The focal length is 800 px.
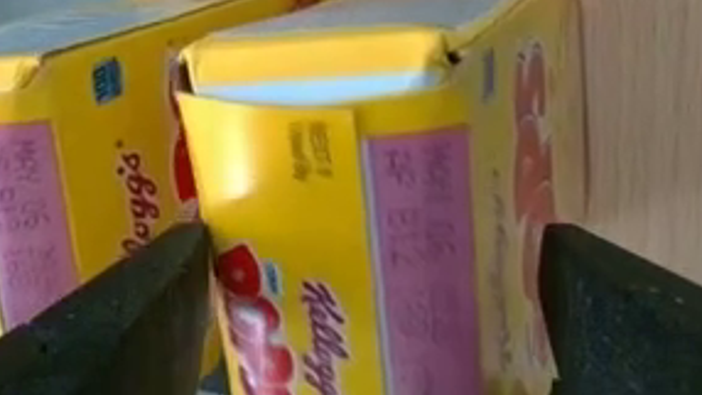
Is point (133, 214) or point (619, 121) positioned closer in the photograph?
point (133, 214)

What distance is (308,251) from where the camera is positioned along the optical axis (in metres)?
0.097

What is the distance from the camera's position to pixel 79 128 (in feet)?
0.394

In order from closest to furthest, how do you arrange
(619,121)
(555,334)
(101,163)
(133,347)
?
1. (133,347)
2. (555,334)
3. (101,163)
4. (619,121)

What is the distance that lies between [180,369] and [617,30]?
5.79 inches

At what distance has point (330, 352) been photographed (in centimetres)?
10.1

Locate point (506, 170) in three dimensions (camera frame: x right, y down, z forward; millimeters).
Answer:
(22, -4, 113)

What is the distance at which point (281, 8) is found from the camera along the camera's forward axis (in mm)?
185

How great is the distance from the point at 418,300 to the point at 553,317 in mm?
19

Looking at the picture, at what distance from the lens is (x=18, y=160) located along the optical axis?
114 millimetres

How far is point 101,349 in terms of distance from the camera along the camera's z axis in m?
0.069

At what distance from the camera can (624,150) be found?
0.674 ft

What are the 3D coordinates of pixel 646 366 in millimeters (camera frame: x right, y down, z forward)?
(29, 17, 82)

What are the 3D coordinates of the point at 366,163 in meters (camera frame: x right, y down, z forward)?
(0.002, -0.004, 0.092)

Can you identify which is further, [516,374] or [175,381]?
[516,374]

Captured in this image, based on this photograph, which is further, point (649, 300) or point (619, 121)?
point (619, 121)

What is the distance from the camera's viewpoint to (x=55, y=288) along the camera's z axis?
0.401 ft

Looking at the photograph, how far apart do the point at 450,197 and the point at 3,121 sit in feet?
0.217

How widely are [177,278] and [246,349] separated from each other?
0.023 m

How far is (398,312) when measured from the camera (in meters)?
0.098

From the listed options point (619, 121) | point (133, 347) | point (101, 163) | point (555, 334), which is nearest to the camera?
point (133, 347)

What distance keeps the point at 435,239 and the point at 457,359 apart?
16 mm
